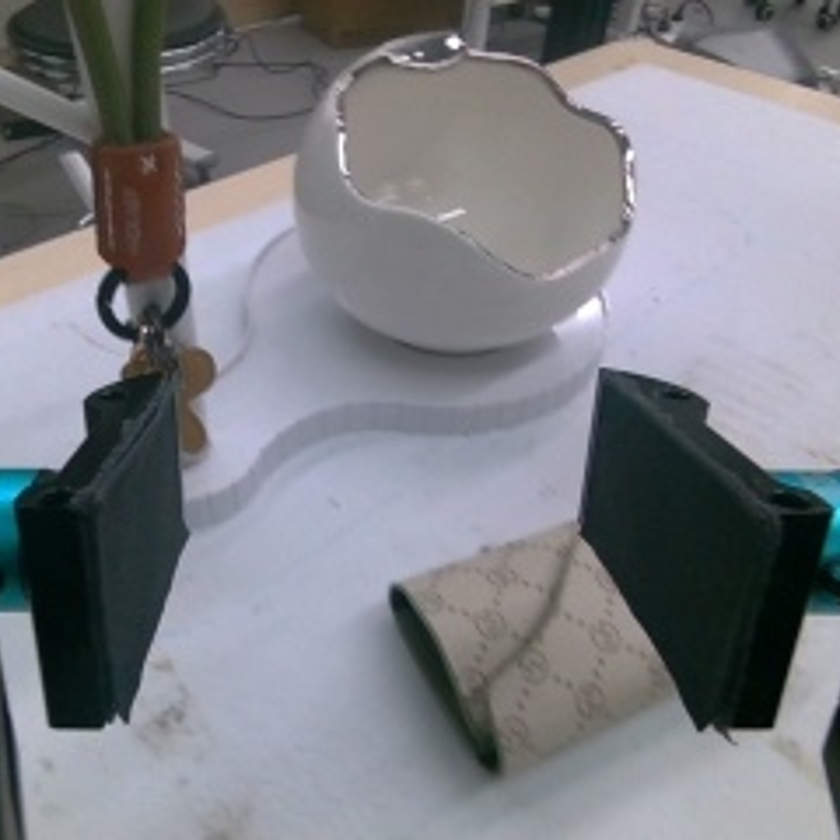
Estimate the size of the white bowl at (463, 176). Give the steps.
Actual span ~ 12.7 cm
Edge pixels: (308, 123), (608, 273)
Span in pixels = sqrt((608 - 308)**2 + (273 - 123)**2) = 335 px
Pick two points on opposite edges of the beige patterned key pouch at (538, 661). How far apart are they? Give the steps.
Actual span ~ 5.9 cm
Edge pixels: (484, 552), (578, 740)
Span in pixels = sqrt((578 - 484)**2 + (740 - 552)**2) = 210 px
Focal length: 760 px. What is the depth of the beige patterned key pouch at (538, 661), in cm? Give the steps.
Depth = focal length * actual span / span in pixels = 760 * 5.9 / 210 = 21.4 cm
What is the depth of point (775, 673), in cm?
7.7
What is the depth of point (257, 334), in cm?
33.7
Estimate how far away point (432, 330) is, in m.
0.30
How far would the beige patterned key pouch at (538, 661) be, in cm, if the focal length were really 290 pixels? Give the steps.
Depth = focal length * actual span / span in pixels = 290 * 5.9 / 210 = 8.1 cm
